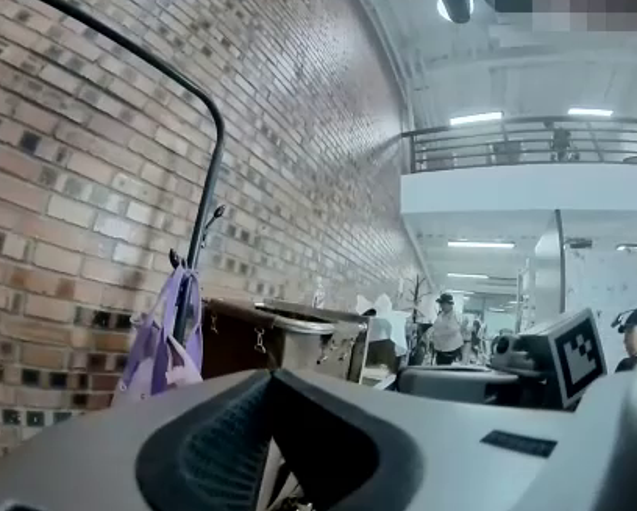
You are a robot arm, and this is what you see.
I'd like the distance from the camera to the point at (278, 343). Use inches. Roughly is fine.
Close to 21 in.
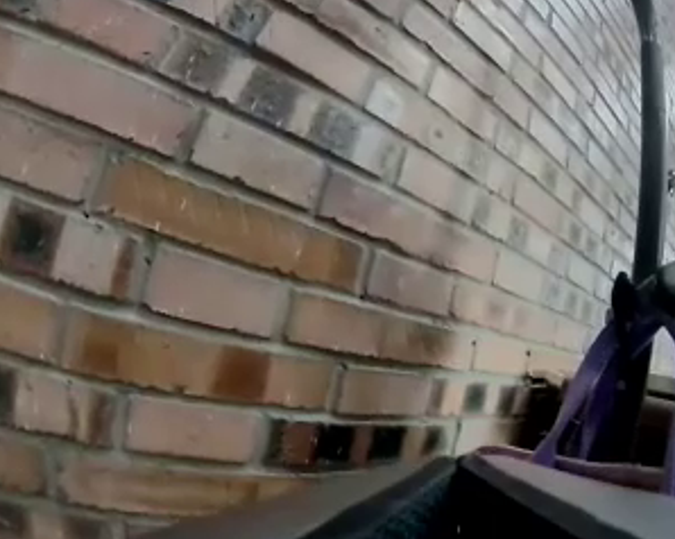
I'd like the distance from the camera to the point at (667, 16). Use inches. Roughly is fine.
Close to 33 in.
